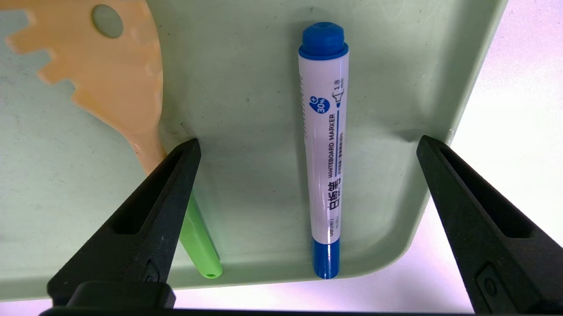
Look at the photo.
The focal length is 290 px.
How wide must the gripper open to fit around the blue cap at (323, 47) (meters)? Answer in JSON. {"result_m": 0.012}
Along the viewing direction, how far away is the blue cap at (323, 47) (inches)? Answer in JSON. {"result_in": 3.3}
